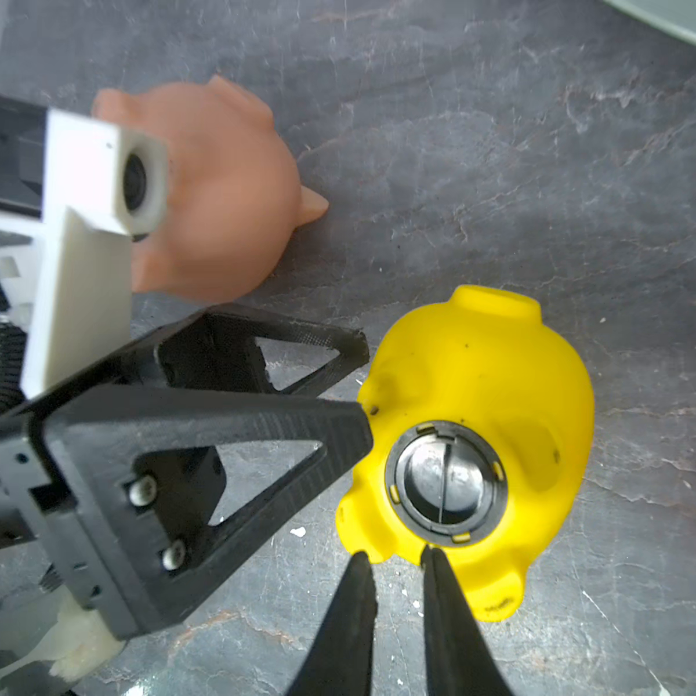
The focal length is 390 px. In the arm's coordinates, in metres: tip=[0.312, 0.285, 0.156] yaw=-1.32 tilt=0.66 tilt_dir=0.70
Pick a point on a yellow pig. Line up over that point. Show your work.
Yellow pig: pixel (478, 422)
Spot straight below the gripper: (445, 507)
Error right in the image ≈ 0.014 m
Error up in the image ≈ 0.030 m
Image right, in the arm's axes = (cos(yaw), sin(yaw)) = (cos(-1.32), sin(-1.32)) = (0.248, -0.969)
Image up, in the arm's axes = (-sin(yaw), cos(yaw)) = (0.969, 0.248)
Move = error right × image right + error up × image up = 0.014 × (0.248, -0.969) + 0.030 × (0.969, 0.248) = (0.033, -0.006) m
Target = tip + move = (0.312, 0.285) + (0.033, -0.006) = (0.345, 0.279) m
Distance to move = √(0.033² + (-0.006)²) = 0.034 m
Already lined up (within 0.02 m)? 0.034 ≥ 0.02, so no
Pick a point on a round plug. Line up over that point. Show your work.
Round plug: pixel (445, 479)
Spot straight below the gripper: (445, 507)
Error right in the image ≈ 0.001 m
Error up in the image ≈ 0.010 m
Image right, in the arm's axes = (cos(yaw), sin(yaw)) = (cos(-1.32), sin(-1.32)) = (0.248, -0.969)
Image up, in the arm's axes = (-sin(yaw), cos(yaw)) = (0.969, 0.248)
Move = error right × image right + error up × image up = 0.001 × (0.248, -0.969) + 0.010 × (0.969, 0.248) = (0.010, 0.002) m
Target = tip + move = (0.312, 0.285) + (0.010, 0.002) = (0.322, 0.287) m
Distance to move = √(0.010² + 0.002²) = 0.010 m
Already lined up (within 0.02 m)? 0.010 < 0.02, so yes
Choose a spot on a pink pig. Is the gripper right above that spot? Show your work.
Pink pig: pixel (224, 193)
Spot straight below the gripper: (445, 507)
Error right in the image ≈ -0.112 m
Error up in the image ≈ 0.134 m
Image right, in the arm's axes = (cos(yaw), sin(yaw)) = (cos(-1.32), sin(-1.32)) = (0.248, -0.969)
Image up, in the arm's axes = (-sin(yaw), cos(yaw)) = (0.969, 0.248)
Move = error right × image right + error up × image up = -0.112 × (0.248, -0.969) + 0.134 × (0.969, 0.248) = (0.102, 0.142) m
Target = tip + move = (0.312, 0.285) + (0.102, 0.142) = (0.414, 0.427) m
Distance to move = √(0.102² + 0.142²) = 0.175 m
Lined up (within 0.02 m)? 0.175 ≥ 0.02, so no
